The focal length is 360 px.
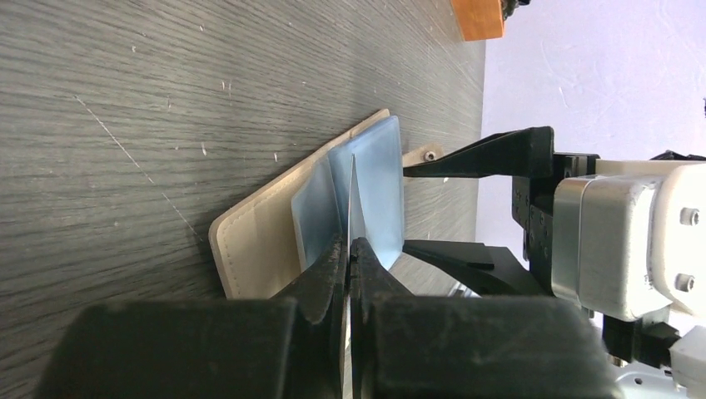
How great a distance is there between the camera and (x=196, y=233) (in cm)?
10.8

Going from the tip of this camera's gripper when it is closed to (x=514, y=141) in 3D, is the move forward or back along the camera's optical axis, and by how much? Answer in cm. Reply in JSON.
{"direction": "forward", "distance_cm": 2.0}

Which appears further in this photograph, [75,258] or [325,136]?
[325,136]

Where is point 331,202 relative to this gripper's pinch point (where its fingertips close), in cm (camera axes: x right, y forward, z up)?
(-0.7, 2.0, 1.8)

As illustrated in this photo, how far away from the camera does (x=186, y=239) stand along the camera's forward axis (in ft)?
0.346

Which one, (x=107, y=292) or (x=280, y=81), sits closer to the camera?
(x=107, y=292)

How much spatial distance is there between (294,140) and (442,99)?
26.8 cm

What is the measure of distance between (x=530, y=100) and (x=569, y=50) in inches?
3.81

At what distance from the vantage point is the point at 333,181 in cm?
17.1

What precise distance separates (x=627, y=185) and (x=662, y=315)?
4.4 centimetres

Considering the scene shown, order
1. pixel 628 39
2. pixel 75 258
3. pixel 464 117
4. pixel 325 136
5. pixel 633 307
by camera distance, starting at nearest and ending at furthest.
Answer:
pixel 75 258, pixel 633 307, pixel 325 136, pixel 464 117, pixel 628 39

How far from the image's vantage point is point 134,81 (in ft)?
0.290

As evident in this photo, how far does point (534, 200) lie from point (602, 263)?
102mm

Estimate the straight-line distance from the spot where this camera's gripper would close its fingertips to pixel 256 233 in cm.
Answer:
3.9

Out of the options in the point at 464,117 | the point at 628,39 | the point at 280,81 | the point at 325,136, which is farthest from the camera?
the point at 628,39

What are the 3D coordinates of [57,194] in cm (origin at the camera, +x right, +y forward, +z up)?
(-6.3, 7.6, 0.2)

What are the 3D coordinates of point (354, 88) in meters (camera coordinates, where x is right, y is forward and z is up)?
(0.001, 0.196, 0.062)

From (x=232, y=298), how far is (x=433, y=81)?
288 millimetres

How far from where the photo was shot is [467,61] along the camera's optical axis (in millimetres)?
490

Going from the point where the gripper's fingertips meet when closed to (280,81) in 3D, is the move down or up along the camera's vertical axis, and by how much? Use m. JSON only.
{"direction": "up", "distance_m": 0.065}

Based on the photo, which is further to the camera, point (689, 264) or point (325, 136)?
point (325, 136)

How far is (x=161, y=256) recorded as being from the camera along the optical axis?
0.324 ft

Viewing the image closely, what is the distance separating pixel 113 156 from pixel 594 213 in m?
0.131

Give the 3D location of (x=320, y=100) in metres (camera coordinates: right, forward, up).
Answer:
(-0.015, 0.166, 0.047)

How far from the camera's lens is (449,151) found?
0.429 metres

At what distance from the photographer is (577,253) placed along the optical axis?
0.113 m

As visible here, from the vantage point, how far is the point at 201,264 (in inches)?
4.37
